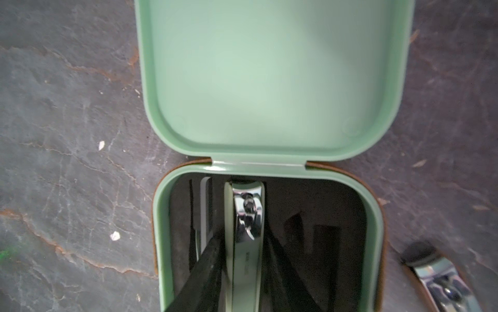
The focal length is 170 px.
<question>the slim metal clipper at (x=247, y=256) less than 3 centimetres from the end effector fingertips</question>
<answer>Yes.</answer>
